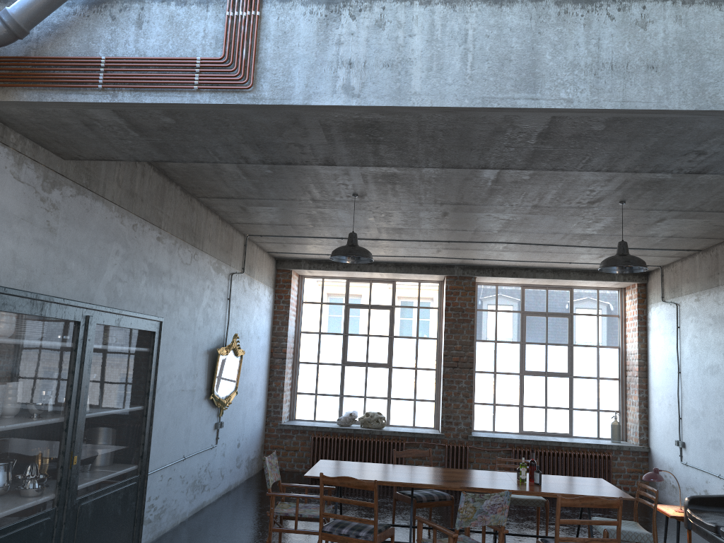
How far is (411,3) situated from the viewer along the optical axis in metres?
3.58

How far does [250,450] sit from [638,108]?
8.89 metres

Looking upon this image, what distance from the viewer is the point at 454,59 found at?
351 cm

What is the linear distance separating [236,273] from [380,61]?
244 inches

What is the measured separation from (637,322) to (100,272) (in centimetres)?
935

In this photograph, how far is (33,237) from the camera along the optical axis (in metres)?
4.48

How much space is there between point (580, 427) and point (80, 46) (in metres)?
10.8

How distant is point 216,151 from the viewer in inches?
175

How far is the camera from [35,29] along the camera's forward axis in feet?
12.4

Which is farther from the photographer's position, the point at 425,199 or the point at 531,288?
the point at 531,288

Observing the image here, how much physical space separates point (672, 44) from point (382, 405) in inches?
381

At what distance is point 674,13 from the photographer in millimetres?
3436

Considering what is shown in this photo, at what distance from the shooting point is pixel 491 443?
1118cm

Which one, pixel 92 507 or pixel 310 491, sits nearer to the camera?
pixel 92 507

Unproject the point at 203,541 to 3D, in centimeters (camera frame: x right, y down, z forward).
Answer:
(-172, 293, 679)

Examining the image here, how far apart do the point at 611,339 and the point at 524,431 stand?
2.43 meters

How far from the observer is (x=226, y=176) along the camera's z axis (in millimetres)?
6689

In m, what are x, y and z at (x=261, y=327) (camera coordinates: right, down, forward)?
(-1.77, 0.97, 11.00)

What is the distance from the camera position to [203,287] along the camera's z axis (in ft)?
26.3

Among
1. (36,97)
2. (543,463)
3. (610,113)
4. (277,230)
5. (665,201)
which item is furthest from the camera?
(543,463)

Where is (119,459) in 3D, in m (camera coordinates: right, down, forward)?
(-1.82, 1.41, 4.70)

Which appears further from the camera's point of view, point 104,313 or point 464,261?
point 464,261

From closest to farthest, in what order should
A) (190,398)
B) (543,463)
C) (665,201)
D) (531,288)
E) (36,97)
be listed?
(36,97) → (665,201) → (190,398) → (543,463) → (531,288)
